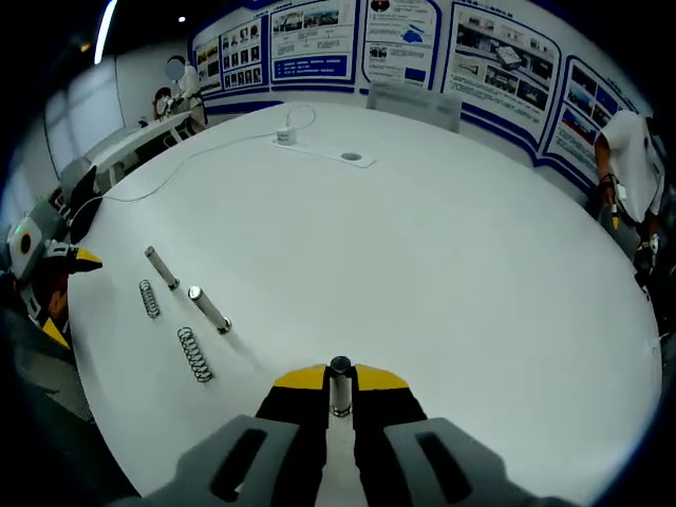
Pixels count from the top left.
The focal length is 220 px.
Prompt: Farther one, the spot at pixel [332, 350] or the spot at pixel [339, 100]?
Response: the spot at pixel [339, 100]

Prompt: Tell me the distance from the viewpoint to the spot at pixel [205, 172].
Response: about 38.0 cm

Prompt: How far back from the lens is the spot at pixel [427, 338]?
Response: about 18.3 cm

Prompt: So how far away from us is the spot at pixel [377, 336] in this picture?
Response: about 18.4 cm

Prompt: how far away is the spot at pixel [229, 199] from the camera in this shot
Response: about 31.0 cm

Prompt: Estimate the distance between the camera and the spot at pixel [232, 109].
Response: about 257.3 cm

